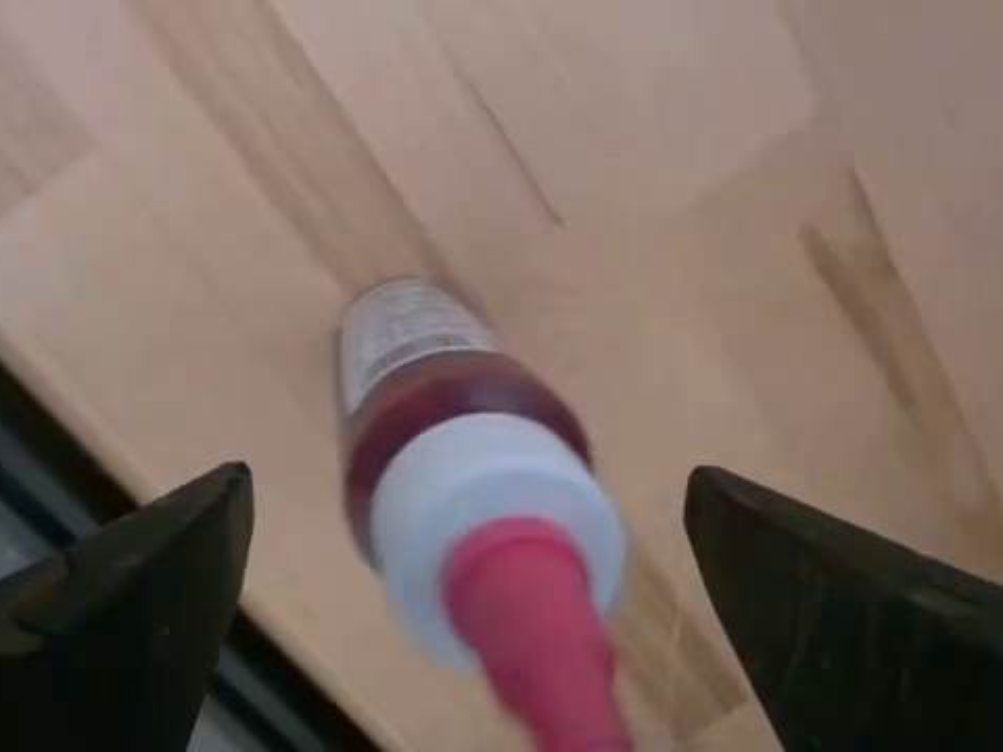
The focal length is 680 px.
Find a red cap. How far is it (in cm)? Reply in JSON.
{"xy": [525, 615], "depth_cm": 6.8}
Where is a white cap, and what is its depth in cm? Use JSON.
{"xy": [487, 468], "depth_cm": 7.9}
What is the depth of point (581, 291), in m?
0.167
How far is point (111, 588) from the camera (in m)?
0.066
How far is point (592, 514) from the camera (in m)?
0.081
